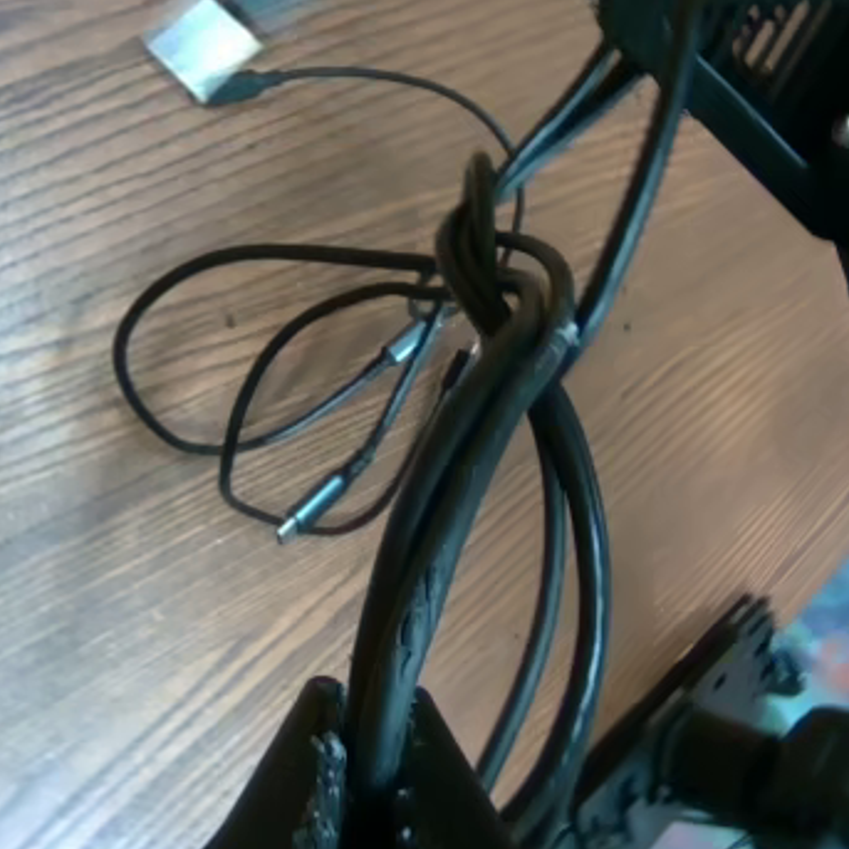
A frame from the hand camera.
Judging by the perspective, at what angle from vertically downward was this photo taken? 39°
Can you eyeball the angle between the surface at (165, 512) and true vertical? 90°
